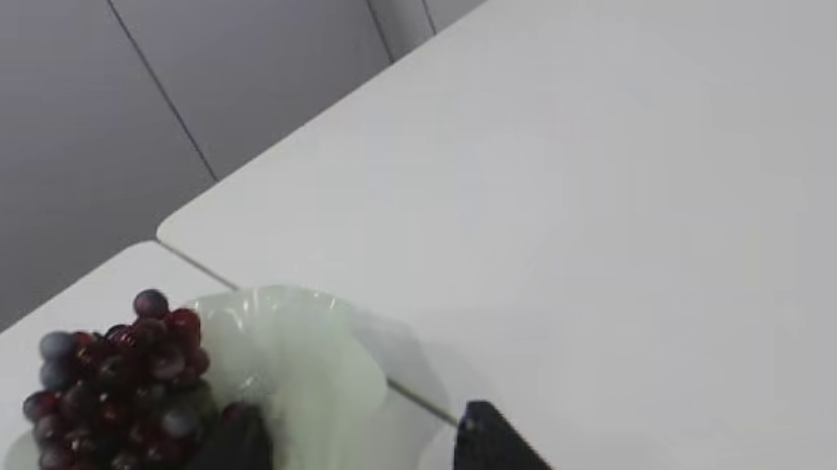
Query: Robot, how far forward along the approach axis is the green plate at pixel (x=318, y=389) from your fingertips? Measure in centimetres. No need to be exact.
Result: 25 centimetres
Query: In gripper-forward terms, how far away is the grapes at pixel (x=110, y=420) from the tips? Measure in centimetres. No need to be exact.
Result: 20 centimetres
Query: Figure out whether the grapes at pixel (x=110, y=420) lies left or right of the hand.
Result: left
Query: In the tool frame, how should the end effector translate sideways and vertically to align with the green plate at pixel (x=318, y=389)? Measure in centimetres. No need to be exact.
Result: 2 centimetres to the left; 16 centimetres down
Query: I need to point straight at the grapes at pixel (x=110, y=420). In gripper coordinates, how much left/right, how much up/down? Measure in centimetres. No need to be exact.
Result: 12 centimetres to the left; 14 centimetres down
